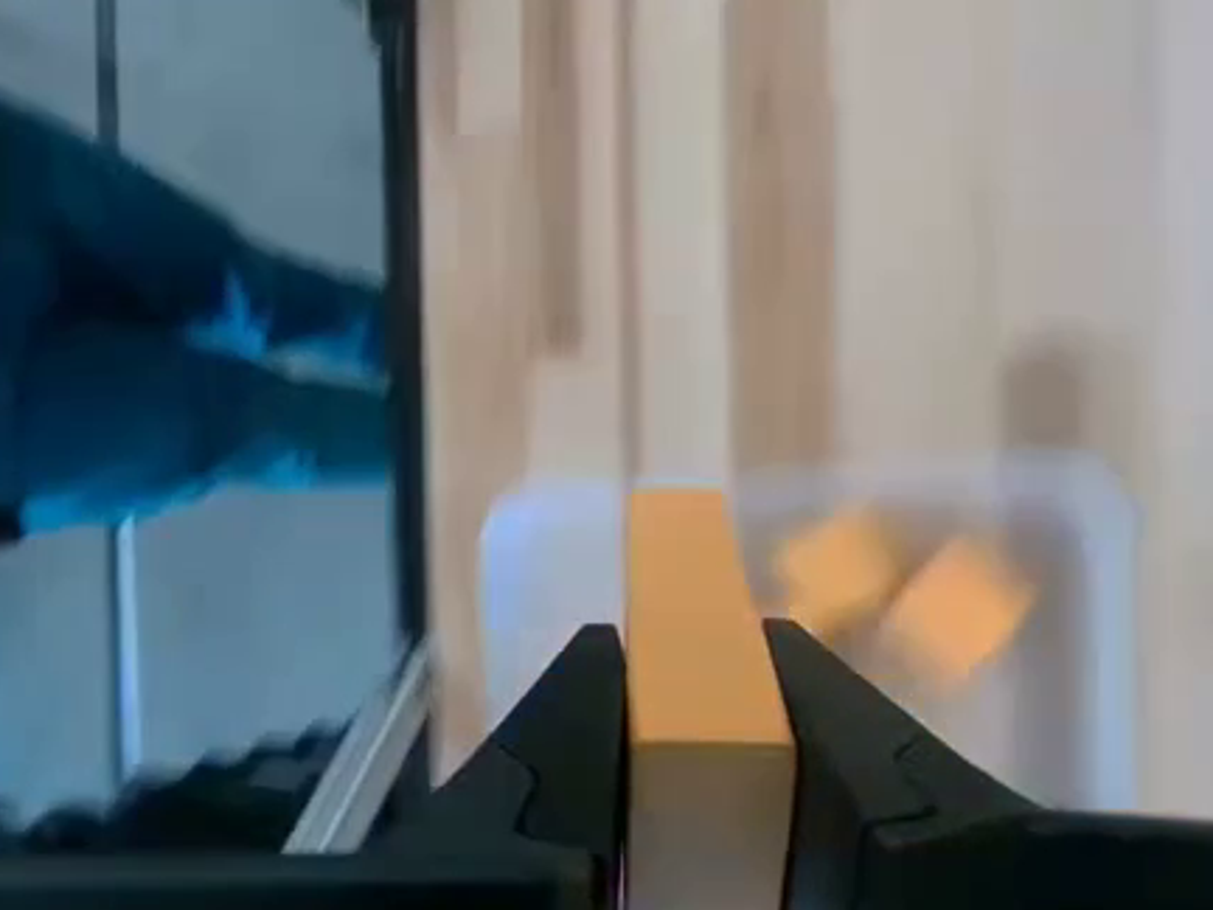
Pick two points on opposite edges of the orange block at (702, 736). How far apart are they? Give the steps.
True span ≈ 1.4 cm
Edges: (629, 736), (792, 738)
Apparent span = √((792 - 629)² + (738 - 736)²) = 163 px
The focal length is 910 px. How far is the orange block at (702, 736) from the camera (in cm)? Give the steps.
Distance from the camera = focal length × true span / apparent span = 910 × 1.4 / 163 = 7.8 cm
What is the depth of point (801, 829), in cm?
7.6
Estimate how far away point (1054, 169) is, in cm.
27.9
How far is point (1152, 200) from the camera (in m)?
0.265
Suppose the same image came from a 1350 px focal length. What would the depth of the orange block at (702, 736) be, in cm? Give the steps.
Distance from the camera = focal length × true span / apparent span = 1350 × 1.4 / 163 = 11.6 cm
